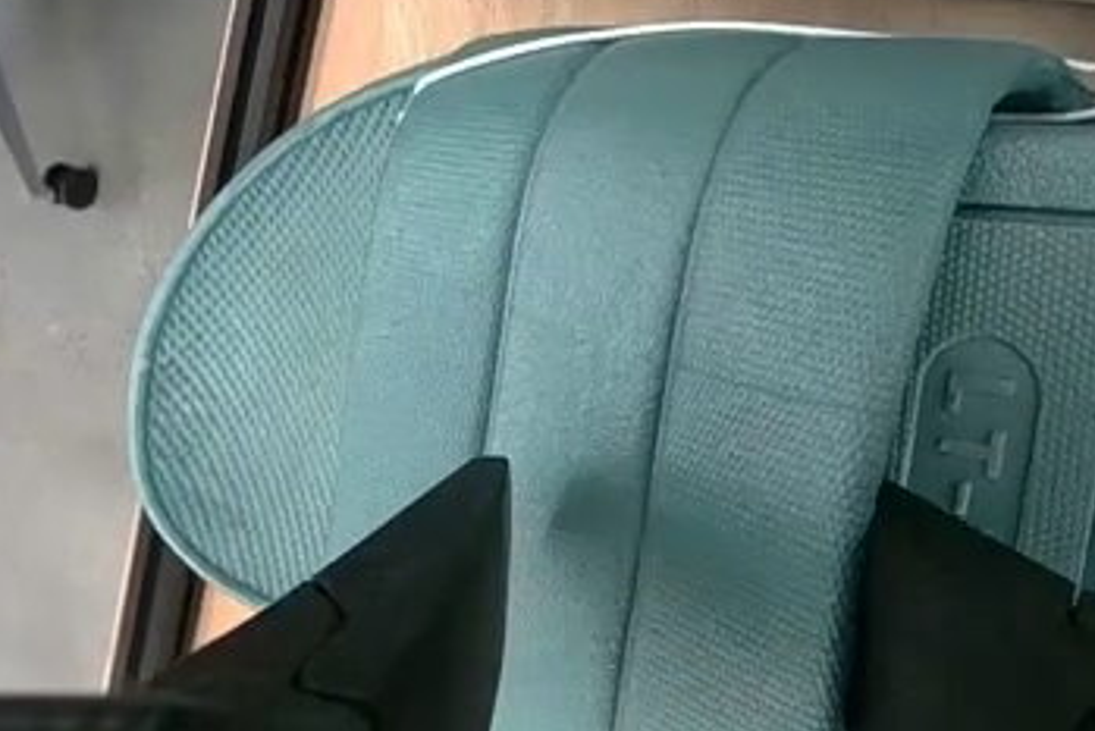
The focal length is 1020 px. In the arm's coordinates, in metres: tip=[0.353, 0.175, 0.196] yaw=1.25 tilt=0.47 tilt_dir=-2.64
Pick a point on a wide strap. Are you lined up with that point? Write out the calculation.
Wide strap: pixel (694, 290)
Spot straight below the gripper: (667, 504)
Gap right in the image: about 0.005 m
Gap up in the image: about 0.024 m
Image right, in the arm's axes = (cos(yaw), sin(yaw)) = (cos(1.25), sin(1.25)) = (0.315, 0.949)
Image up, in the arm's axes = (-sin(yaw), cos(yaw)) = (-0.949, 0.315)
Move = gap right * image right + gap up * image up = 0.005 * (0.315, 0.949) + 0.024 * (-0.949, 0.315) = (-0.021, 0.012) m
Goal = tip + move = (0.353, 0.175) + (-0.021, 0.012) = (0.332, 0.187) m
Length of the move = sqrt((-0.021)^2 + 0.012^2) = 0.024 m
Lined up (within 0.02 m)? 0.024 >= 0.02, so no
